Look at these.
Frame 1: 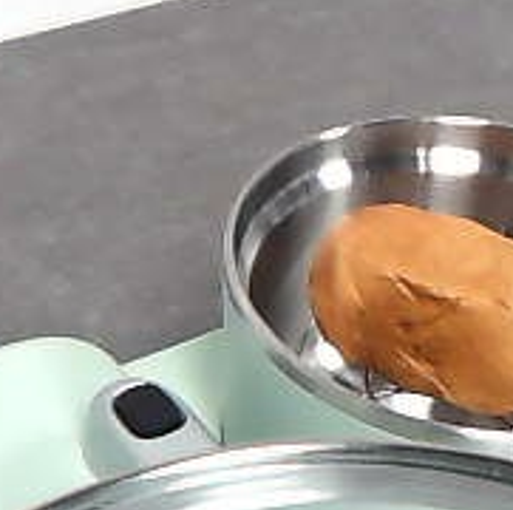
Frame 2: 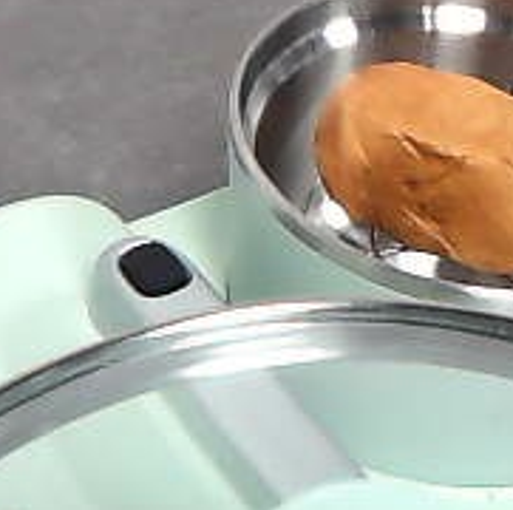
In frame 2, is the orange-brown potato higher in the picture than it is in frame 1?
yes
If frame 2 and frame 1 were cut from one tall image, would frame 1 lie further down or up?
up
